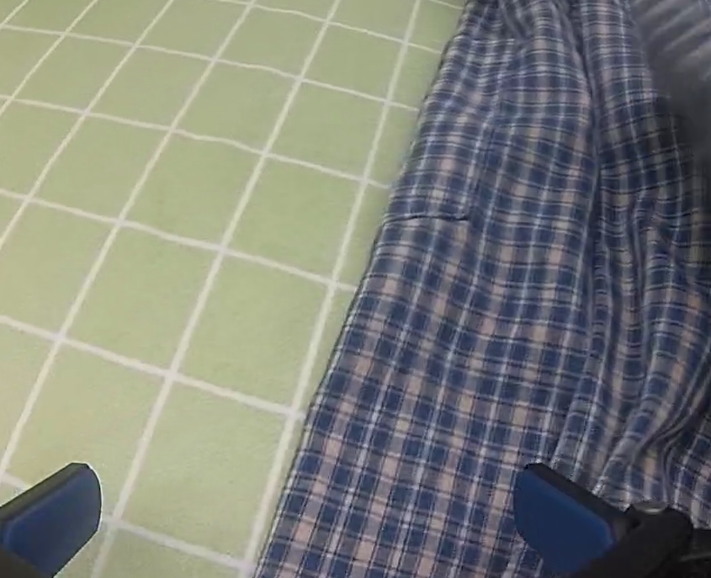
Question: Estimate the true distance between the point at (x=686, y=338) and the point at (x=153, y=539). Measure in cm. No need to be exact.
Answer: approx. 17 centimeters

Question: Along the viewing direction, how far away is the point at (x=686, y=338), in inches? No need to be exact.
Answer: approx. 7 inches

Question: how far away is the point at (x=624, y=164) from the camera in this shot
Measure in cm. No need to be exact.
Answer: approx. 21 centimeters

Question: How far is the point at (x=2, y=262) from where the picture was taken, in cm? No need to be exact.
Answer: approx. 19 centimeters

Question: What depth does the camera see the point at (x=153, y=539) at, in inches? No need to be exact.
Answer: approx. 6 inches

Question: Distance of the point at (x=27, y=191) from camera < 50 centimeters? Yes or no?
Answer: yes

